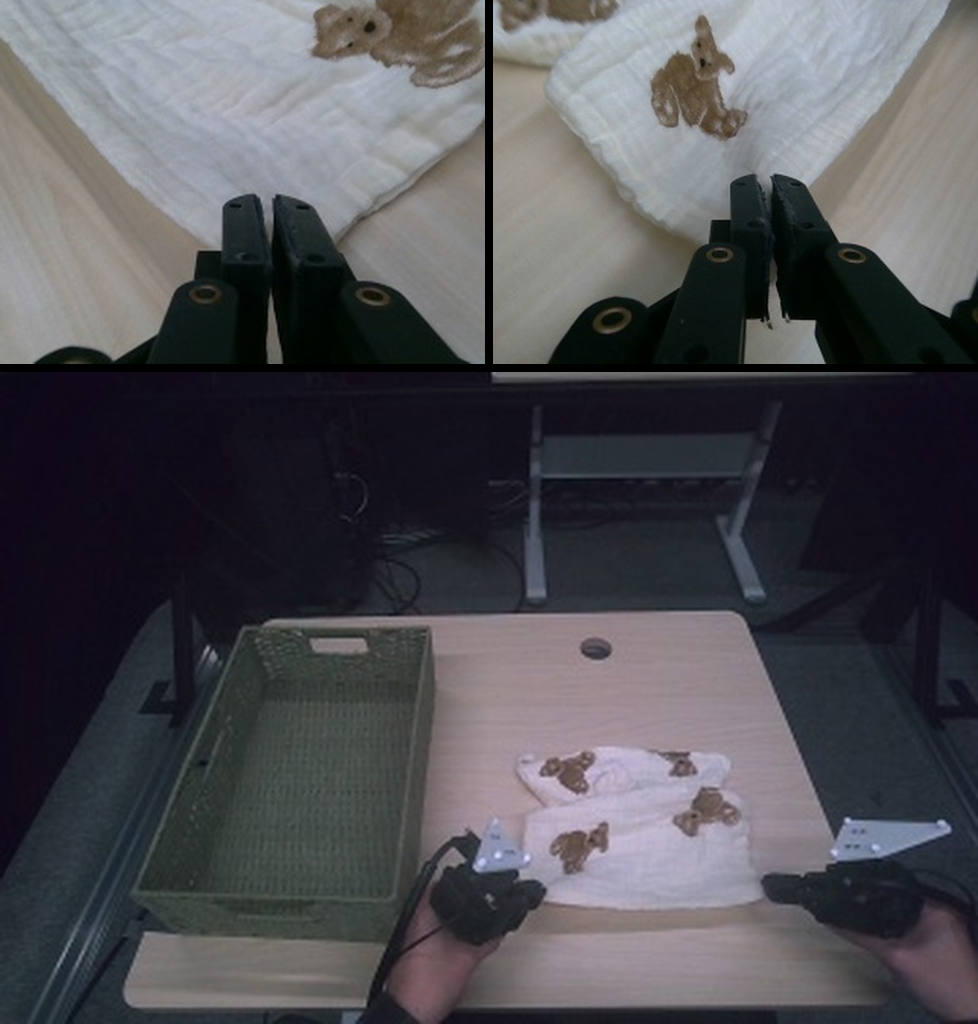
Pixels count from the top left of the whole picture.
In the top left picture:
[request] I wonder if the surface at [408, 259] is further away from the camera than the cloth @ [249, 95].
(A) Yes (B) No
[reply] (B) No
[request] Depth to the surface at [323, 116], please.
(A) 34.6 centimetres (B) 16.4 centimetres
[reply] (B) 16.4 centimetres
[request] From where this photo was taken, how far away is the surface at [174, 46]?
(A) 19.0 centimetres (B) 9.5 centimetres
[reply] (A) 19.0 centimetres
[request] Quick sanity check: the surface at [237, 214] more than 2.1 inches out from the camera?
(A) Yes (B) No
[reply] (A) Yes
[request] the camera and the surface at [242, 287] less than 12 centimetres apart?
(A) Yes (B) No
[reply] (A) Yes
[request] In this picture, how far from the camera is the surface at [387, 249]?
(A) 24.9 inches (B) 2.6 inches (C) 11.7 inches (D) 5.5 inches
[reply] (D) 5.5 inches
